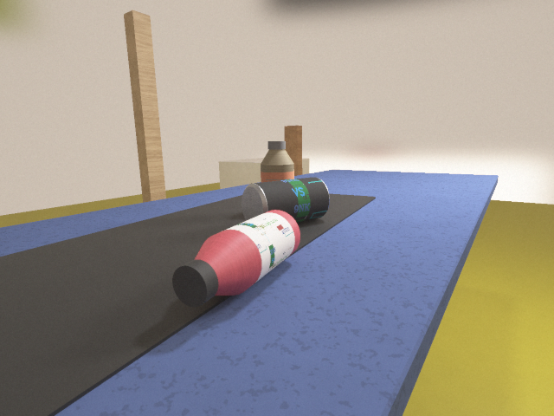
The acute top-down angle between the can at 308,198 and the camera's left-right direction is 36°.
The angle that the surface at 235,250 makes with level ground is 48°.
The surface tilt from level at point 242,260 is 68°.
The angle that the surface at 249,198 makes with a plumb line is 0°.
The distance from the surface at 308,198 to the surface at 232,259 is 24.8 cm.
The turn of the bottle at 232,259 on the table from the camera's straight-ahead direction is 26°.
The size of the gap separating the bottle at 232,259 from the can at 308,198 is 7.5 cm.
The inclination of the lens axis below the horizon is 11°.
